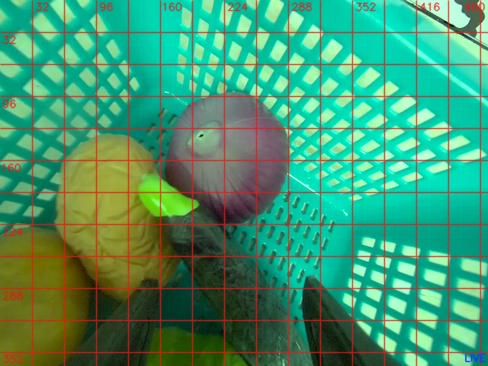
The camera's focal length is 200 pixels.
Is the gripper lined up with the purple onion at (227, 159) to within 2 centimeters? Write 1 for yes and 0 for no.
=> 0
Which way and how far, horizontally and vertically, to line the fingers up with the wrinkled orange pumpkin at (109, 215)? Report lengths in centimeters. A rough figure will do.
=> left by 5 centimeters; up by 3 centimeters
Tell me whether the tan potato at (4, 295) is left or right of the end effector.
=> left
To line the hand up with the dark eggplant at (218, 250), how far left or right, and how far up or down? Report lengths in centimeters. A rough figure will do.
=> left by 0 centimeters; up by 2 centimeters
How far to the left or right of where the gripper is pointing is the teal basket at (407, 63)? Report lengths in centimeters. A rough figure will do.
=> right by 8 centimeters
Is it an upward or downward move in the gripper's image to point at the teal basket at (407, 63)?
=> up
